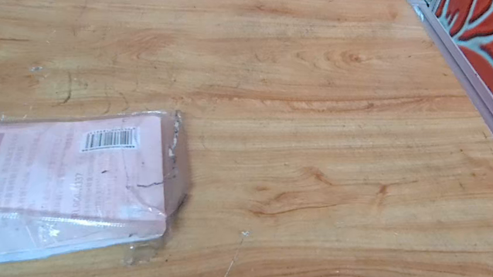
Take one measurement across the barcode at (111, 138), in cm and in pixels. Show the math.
Real span ≈ 2.9 cm
Opposite edges: (84, 140), (137, 137)
Span in pixels = √((137 - 84)² + (140 - 137)²) = 53 px
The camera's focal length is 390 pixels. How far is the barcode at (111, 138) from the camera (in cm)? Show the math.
Depth = focal length × real span / span in pixels = 390 × 2.9 / 53 = 21.3 cm
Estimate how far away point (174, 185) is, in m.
0.217
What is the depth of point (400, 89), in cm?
31.0
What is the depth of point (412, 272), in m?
0.206
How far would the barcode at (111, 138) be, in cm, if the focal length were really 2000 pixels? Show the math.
Depth = focal length × real span / span in pixels = 2000 × 2.9 / 53 = 109.4 cm
